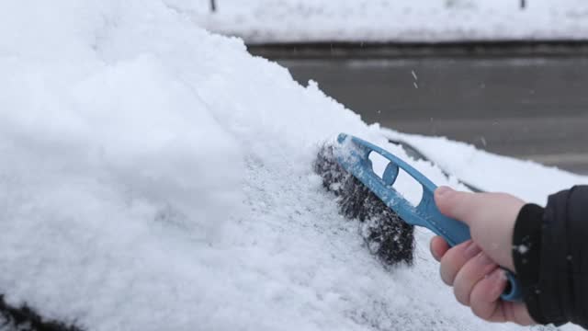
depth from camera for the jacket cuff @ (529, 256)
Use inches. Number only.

40.5

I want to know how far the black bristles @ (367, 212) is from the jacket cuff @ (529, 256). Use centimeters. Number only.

29.1

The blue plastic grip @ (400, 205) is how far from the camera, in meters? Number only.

1.227

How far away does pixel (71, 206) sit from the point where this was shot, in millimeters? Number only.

967

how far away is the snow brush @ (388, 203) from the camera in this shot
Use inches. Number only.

48.8

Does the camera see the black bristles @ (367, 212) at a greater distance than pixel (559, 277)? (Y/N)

Y

